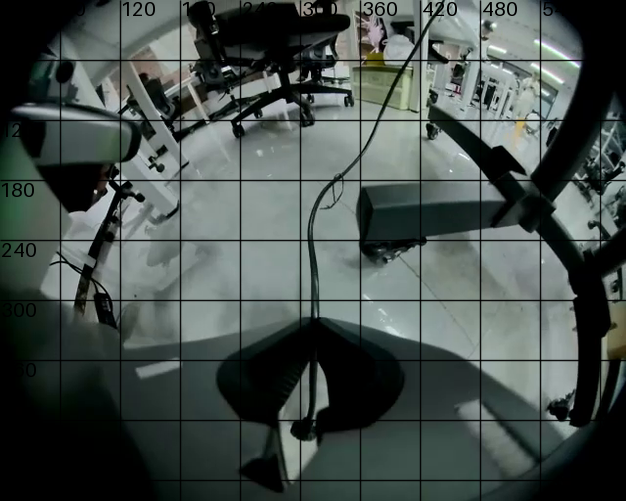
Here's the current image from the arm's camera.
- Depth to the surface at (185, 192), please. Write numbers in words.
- Four hundred two millimetres.
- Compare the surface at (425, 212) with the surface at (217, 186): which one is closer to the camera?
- The surface at (425, 212).
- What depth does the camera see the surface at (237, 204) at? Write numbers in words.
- Three hundred two millimetres.
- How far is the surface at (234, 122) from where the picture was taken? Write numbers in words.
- Five hundred fifteen millimetres.
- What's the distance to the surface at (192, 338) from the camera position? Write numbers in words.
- One hundred seventy-one millimetres.
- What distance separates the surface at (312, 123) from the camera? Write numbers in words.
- Four hundred seventy-nine millimetres.
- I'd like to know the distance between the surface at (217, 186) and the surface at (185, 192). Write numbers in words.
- One hundred eighty millimetres.
